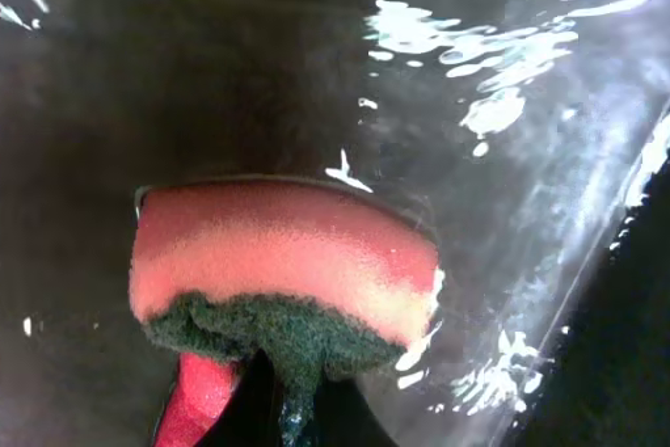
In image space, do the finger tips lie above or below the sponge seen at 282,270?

below

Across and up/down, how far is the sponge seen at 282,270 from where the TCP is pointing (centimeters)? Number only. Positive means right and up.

-0.2, 3.0

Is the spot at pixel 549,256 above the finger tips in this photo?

yes

